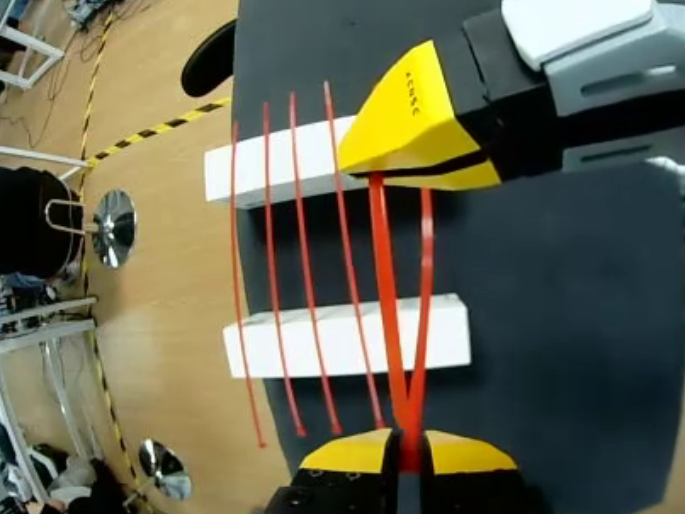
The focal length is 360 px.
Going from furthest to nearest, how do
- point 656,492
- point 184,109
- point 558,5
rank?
1. point 184,109
2. point 656,492
3. point 558,5

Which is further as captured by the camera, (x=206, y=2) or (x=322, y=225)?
(x=206, y=2)

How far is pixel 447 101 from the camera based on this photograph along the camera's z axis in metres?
0.075

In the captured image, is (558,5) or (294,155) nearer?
(558,5)

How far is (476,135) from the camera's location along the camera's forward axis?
0.082m

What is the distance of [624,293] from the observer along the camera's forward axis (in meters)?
0.398

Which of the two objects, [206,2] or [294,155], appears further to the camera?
[206,2]

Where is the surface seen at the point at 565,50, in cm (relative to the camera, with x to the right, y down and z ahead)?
(4.5, -4.6, 5.7)

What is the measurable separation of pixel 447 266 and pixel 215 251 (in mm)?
1152

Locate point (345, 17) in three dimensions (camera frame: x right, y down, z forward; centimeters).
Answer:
(-1.4, -38.0, 48.5)

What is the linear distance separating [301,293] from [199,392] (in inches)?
48.90

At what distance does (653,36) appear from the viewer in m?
0.051

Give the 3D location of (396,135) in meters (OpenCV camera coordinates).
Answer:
(0.013, -0.032, 0.089)

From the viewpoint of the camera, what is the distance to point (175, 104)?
1.462 metres

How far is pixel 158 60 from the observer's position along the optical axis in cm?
150.4

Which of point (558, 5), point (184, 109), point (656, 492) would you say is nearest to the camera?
point (558, 5)

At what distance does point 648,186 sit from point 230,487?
6.299ft

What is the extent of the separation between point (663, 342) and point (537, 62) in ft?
1.890

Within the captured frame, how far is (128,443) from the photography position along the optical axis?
5.259ft

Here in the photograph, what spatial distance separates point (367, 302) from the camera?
481 mm

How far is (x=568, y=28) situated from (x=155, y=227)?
5.549 ft

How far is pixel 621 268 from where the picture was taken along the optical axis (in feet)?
1.311

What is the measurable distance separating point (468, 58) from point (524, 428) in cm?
52.4
